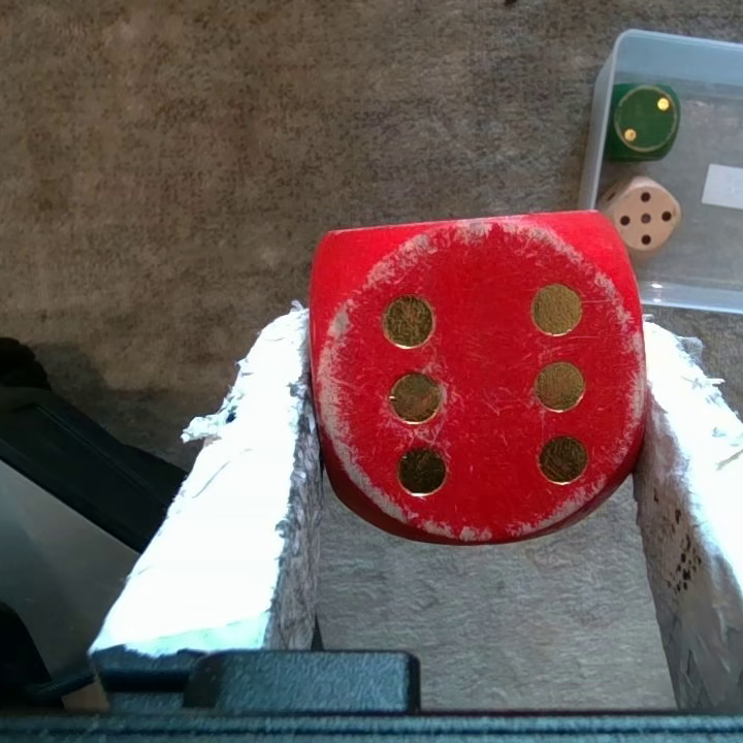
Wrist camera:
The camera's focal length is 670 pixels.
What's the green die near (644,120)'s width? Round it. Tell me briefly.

Somewhere near 5 cm.

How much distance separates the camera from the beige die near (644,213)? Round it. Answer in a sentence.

It's about 49 cm away.

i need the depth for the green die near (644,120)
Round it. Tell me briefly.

About 47 cm from the camera.

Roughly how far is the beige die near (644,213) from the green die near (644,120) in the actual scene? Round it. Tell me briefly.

Around 6 cm, point to point.

